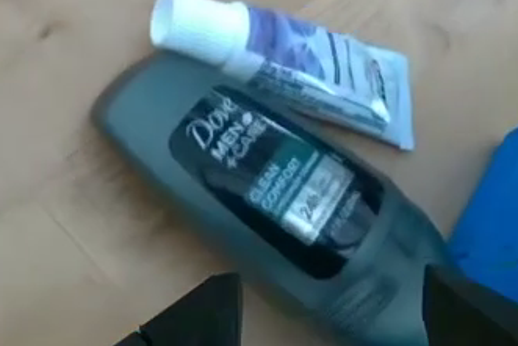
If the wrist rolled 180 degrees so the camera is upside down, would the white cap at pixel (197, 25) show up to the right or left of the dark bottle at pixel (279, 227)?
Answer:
Right
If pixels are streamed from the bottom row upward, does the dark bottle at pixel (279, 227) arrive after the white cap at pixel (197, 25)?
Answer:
No
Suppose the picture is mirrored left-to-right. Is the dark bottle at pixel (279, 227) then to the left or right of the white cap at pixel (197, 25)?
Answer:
Left
